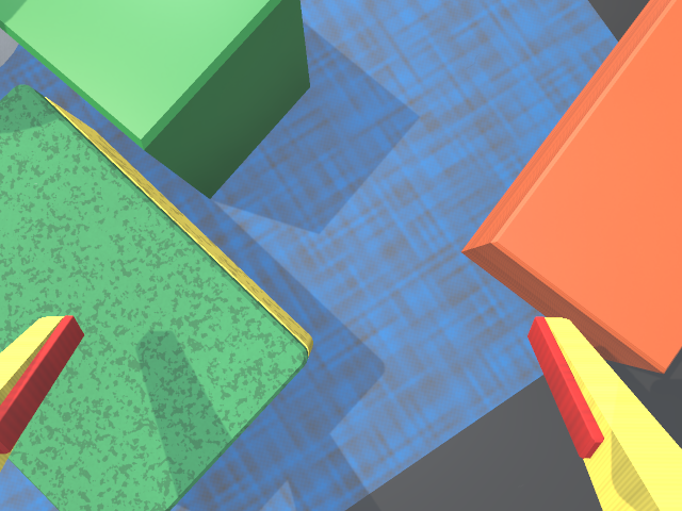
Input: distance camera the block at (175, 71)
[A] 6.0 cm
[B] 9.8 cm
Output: [B] 9.8 cm
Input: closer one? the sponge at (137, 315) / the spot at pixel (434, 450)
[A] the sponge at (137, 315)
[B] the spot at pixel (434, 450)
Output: [A] the sponge at (137, 315)
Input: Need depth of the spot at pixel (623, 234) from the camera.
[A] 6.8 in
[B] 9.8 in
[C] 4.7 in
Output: [C] 4.7 in
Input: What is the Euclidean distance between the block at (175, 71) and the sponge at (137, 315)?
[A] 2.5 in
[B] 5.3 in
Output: [A] 2.5 in
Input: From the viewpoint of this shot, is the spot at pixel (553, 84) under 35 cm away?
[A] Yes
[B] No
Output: [A] Yes
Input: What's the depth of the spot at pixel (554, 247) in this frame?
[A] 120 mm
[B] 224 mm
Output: [A] 120 mm
